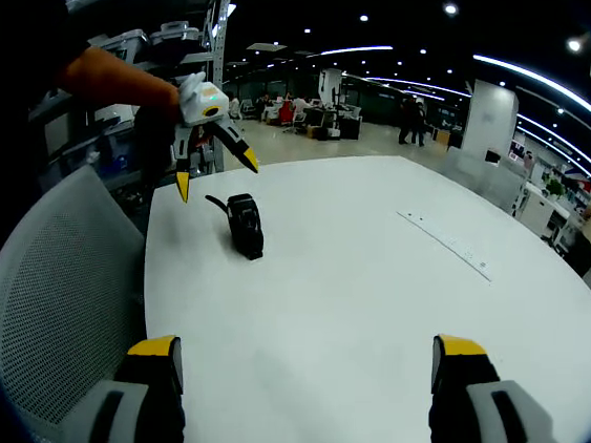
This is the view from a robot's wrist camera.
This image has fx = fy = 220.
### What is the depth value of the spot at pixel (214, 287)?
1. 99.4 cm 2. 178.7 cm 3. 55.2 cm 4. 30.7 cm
4. 30.7 cm

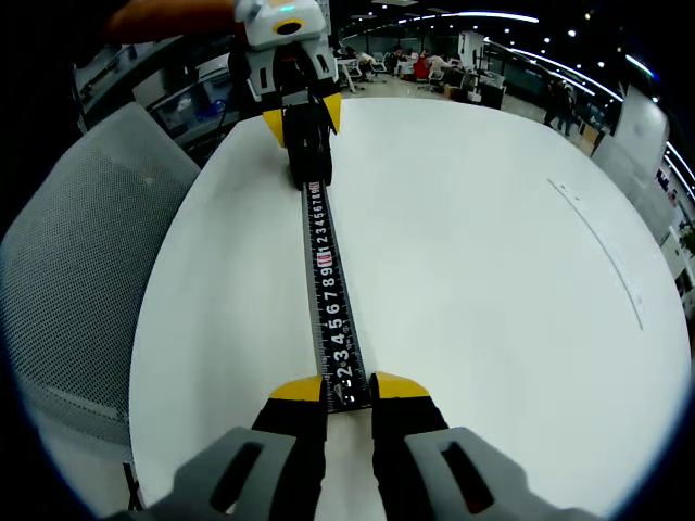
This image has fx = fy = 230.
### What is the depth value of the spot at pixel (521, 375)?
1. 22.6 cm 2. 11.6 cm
2. 11.6 cm

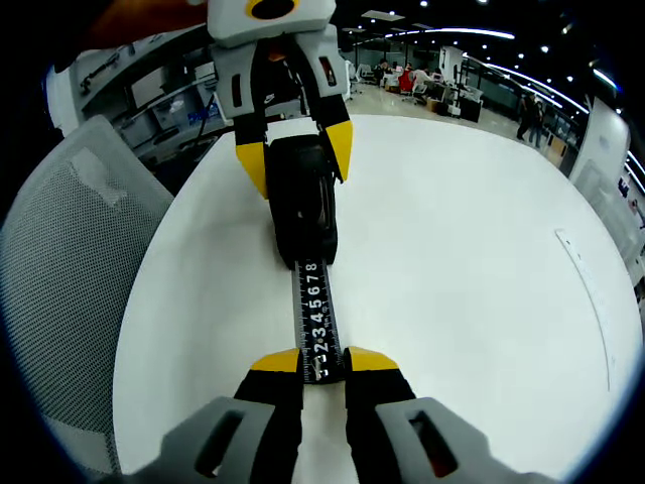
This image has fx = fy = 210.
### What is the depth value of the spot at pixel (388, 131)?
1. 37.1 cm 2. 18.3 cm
1. 37.1 cm

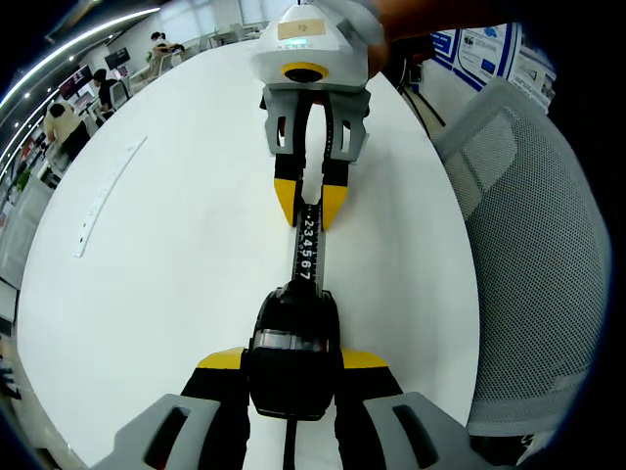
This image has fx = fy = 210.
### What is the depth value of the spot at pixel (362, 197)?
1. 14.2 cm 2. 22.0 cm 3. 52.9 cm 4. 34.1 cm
2. 22.0 cm

